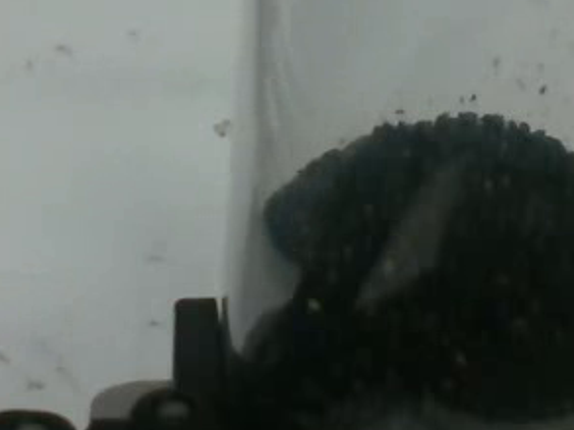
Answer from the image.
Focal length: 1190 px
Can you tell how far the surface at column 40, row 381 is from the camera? By my estimate, the surface at column 40, row 381 is 35.0 cm from the camera.
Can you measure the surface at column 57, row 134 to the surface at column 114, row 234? distance from the surface at column 57, row 134 to the surface at column 114, row 234 is roughly 4.9 cm
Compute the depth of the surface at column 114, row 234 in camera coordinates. The range from the camera to the surface at column 114, row 234 is 37.5 cm.
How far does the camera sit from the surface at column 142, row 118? The surface at column 142, row 118 is at a depth of 40.1 cm.
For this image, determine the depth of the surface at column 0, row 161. The distance between the camera and the surface at column 0, row 161 comes out to 39.8 cm.
